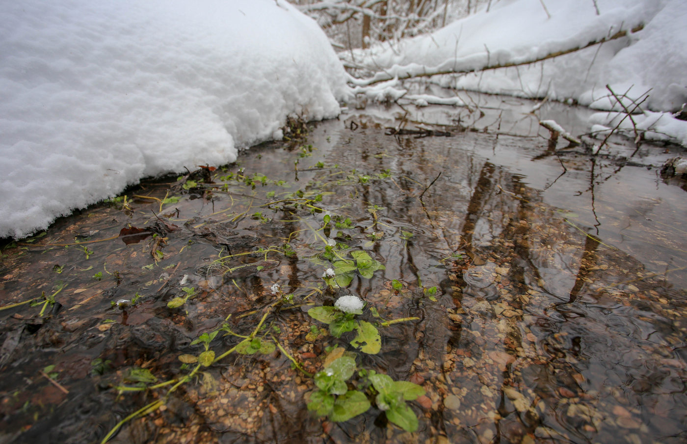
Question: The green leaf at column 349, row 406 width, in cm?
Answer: The green leaf at column 349, row 406: about 2.1 cm.

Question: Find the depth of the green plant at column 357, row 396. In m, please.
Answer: I'd estimate 0.290 m.

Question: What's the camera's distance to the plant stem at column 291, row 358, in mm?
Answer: I'd estimate 328 mm.

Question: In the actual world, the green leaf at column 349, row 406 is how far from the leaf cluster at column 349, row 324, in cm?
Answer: 8.4 cm or so.

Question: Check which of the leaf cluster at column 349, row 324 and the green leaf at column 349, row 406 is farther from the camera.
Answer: The leaf cluster is farther.

